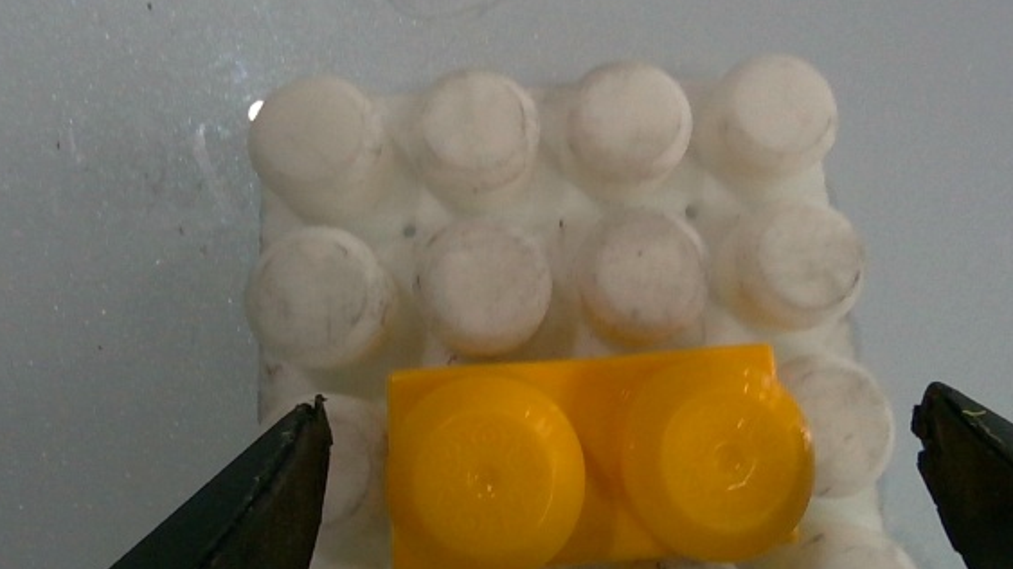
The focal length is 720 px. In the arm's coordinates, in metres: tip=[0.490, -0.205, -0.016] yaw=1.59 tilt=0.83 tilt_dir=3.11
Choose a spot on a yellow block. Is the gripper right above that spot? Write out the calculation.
Yellow block: at (596, 460)
Spot straight below the gripper: (598, 393)
Gap right in the image ~ 0.000 m
Gap up in the image ~ -0.009 m
Image right, in the arm's axes = (cos(yaw), sin(yaw)) = (cos(1.59), sin(1.59)) = (-0.019, 1.000)
Image up, in the arm's axes = (-sin(yaw), cos(yaw)) = (-1.000, -0.019)
Move = gap right * image right + gap up * image up = 0.000 * (-0.019, 1.000) + (-0.009) * (-1.000, -0.019) = (0.009, 0.000) m
Target = tip + move = (0.490, -0.205) + (0.009, 0.000) = (0.499, -0.205) m
Distance to move = sqrt(0.009**2 + 0.000**2) = 0.009 m
Lined up (within 0.02 m)? 0.009 < 0.02, so yes
